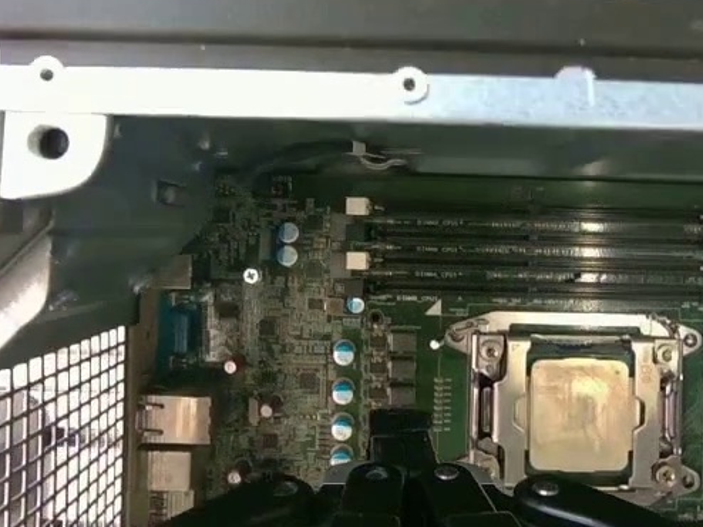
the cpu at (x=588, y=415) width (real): 4 centimeters
